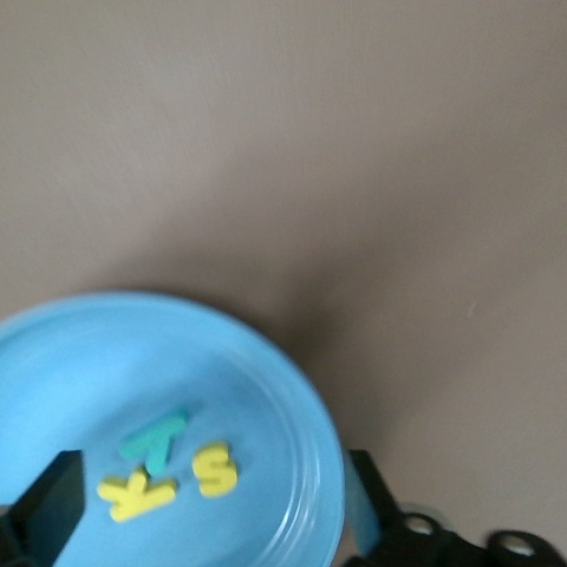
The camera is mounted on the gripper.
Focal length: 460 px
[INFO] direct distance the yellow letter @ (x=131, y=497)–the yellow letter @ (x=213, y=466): 1.7in
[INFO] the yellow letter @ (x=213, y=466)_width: 0.8in
